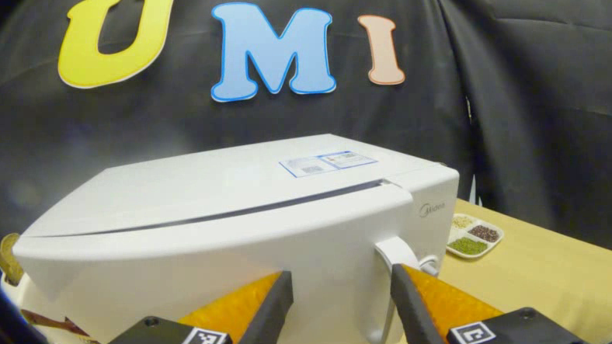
(1) Distance of point (x=459, y=227) from the lens? Reply in plain English.
Solution: The depth of point (x=459, y=227) is 50.7 centimetres.
(2) Please determine whether point (x=460, y=40) is closer to the camera than point (x=168, y=36). Answer yes or no.
Solution: no
(3) For this image, determine the depth of point (x=423, y=198). Reply in plain English.
Solution: The depth at point (x=423, y=198) is 18.8 centimetres.
(4) how far away is point (x=168, y=36) from point (x=459, y=227)
Reply in plain English.
Solution: The distance from point (x=459, y=227) to point (x=168, y=36) is 91.0 centimetres.
(5) I need the actual distance from point (x=423, y=198) to point (x=252, y=120), not the on-screen one. Reply in plain English.
Solution: Point (x=423, y=198) and point (x=252, y=120) sit about 53.6 centimetres from each other.
(6) How far off is point (x=272, y=129) from whoever took this picture? Reply in plain English.
Solution: Seen from the camera, point (x=272, y=129) lies at a depth of 66.0 centimetres.
